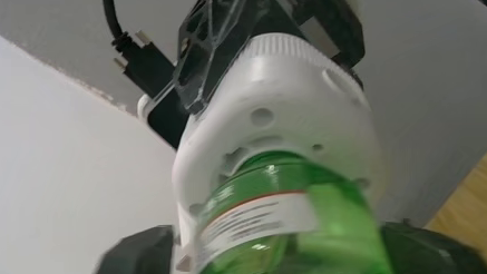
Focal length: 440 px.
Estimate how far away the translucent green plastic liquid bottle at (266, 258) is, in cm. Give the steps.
True span ≈ 3.9 cm
Opposite edges: (195, 258), (387, 258)
Apparent span = 387 - 195 = 192 px
Distance = focal length × true span / apparent span = 440 × 3.9 / 192 = 8.9 cm
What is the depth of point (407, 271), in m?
0.082
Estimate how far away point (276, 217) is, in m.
0.088
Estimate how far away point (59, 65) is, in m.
0.616
